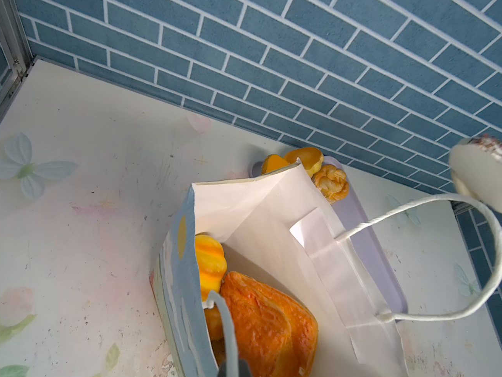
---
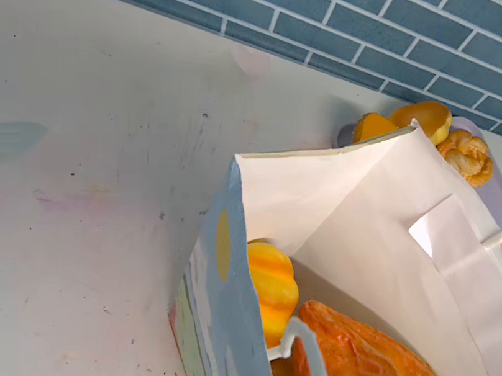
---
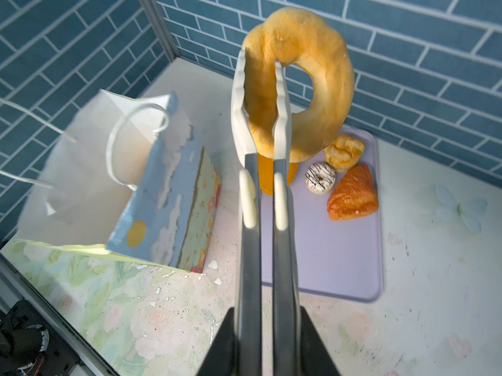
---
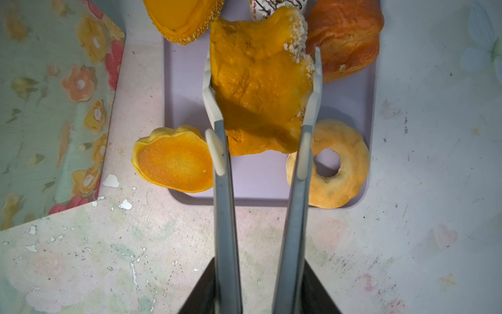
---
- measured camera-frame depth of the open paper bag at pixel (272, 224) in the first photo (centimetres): 27
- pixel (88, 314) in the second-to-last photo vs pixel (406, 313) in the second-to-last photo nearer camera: pixel (406, 313) in the second-to-last photo
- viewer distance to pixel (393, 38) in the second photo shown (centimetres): 57
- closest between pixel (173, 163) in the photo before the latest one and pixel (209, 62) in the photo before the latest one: pixel (173, 163) in the photo before the latest one
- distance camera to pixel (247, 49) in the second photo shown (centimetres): 59
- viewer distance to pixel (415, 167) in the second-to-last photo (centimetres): 49
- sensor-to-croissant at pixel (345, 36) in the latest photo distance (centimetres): 19
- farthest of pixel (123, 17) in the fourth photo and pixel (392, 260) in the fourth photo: pixel (392, 260) in the fourth photo
